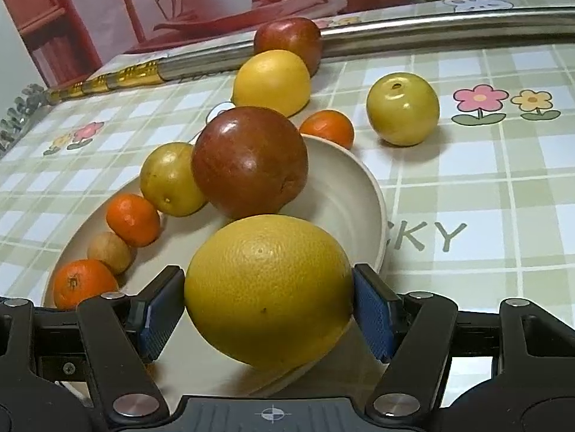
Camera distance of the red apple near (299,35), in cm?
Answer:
The depth of the red apple near (299,35) is 36.9 cm.
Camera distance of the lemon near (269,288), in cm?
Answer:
The depth of the lemon near (269,288) is 11.9 cm.
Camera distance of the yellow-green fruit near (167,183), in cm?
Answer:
The depth of the yellow-green fruit near (167,183) is 26.6 cm.
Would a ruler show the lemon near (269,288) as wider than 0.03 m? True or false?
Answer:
true
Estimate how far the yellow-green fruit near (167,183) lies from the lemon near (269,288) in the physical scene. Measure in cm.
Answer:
The segment joining the lemon near (269,288) and the yellow-green fruit near (167,183) has a length of 16.1 cm.
